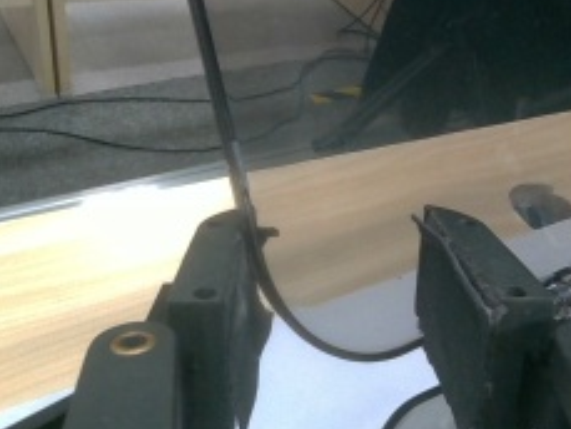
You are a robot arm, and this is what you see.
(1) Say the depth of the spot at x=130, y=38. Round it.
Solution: About 1.6 m
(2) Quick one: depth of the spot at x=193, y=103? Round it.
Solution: About 1.5 m
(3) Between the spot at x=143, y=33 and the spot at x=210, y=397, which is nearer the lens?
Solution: The spot at x=210, y=397
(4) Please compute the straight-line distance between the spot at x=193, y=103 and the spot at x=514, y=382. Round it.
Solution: About 1.4 m
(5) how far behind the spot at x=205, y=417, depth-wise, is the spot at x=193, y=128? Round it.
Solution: About 1.3 m
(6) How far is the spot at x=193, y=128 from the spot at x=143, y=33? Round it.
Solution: About 0.4 m
